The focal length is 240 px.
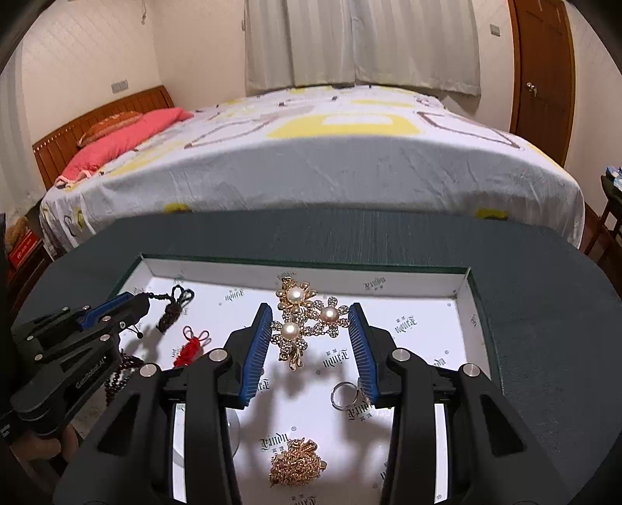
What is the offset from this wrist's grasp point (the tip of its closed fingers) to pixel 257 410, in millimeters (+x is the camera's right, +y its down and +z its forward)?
(-37, 71, 3)

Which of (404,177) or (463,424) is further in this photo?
(404,177)

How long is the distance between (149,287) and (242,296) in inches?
5.02

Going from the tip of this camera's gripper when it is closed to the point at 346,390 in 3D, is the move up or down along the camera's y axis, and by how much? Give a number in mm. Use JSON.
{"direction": "down", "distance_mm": 56}

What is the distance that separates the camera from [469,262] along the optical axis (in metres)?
0.223

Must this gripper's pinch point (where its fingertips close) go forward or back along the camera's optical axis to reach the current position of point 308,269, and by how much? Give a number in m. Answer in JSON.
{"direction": "forward", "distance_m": 0.060}

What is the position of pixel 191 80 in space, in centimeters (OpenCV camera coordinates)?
(-100.7, -143.2, 144.7)

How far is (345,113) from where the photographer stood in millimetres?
475

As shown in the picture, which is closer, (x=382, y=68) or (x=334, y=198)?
(x=334, y=198)

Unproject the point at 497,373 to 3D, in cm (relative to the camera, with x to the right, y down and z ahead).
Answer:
(11.3, 7.4, 9.7)

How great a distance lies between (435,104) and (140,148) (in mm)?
1425

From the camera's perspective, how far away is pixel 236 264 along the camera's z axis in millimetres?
201

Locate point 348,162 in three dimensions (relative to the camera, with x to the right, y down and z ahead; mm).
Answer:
(54, -126, 325)

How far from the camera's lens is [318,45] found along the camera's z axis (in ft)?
3.723

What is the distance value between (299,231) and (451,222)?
8.25 inches

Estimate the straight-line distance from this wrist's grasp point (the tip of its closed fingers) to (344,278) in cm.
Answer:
6.5

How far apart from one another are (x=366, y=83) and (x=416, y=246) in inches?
60.17

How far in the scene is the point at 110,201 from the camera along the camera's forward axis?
47.3cm

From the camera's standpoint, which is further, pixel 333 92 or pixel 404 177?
pixel 333 92

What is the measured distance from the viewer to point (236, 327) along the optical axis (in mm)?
185

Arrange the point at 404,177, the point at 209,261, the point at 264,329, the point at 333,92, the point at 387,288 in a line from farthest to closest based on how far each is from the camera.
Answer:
the point at 333,92, the point at 404,177, the point at 209,261, the point at 387,288, the point at 264,329

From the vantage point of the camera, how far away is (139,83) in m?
1.227

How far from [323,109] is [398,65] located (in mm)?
1122

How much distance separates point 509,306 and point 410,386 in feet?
0.638

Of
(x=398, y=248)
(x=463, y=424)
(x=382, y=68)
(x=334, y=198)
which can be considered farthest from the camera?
(x=382, y=68)

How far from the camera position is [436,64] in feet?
3.418

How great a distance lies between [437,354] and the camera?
145 millimetres
